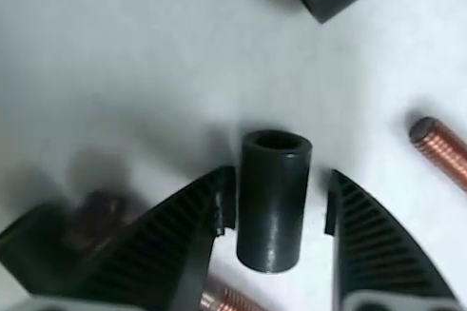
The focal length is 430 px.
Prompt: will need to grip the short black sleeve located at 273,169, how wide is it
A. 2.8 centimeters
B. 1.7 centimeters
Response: B

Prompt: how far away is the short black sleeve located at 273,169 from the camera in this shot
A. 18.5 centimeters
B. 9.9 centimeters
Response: B

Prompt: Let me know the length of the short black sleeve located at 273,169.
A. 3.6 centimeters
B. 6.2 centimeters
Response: A

